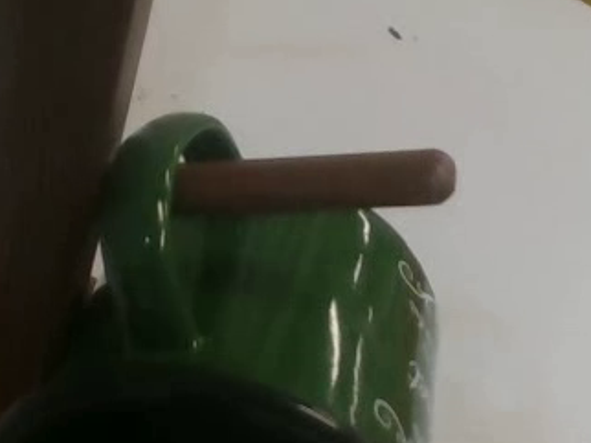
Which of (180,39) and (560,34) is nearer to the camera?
(180,39)

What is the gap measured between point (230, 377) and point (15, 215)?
0.048 m

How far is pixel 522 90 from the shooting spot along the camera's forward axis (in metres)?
0.499

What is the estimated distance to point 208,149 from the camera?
0.211 metres

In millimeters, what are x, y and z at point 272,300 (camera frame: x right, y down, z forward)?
(-4, 14, 203)

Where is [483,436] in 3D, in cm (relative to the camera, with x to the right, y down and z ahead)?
(6.2, 7.1, 36.8)

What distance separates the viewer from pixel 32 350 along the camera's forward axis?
0.221 m

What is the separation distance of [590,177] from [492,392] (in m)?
0.131

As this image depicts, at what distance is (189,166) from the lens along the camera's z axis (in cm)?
19.8

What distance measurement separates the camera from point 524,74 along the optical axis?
0.507 m

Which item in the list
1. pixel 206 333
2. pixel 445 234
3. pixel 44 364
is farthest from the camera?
pixel 445 234

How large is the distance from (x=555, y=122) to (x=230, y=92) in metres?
0.145

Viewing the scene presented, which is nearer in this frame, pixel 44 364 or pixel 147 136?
pixel 147 136

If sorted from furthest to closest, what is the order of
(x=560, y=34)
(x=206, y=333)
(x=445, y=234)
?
(x=560, y=34)
(x=445, y=234)
(x=206, y=333)

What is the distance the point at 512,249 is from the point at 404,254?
0.201 meters

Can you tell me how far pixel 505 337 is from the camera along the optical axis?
401mm

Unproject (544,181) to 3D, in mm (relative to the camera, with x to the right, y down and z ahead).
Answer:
(101, -16, 463)

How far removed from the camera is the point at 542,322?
16.16 inches

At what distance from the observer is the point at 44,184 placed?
0.189m

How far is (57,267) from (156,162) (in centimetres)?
2.8

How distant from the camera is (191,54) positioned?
1.484 ft

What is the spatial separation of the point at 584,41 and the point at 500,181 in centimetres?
11.9

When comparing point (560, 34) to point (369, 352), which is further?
point (560, 34)
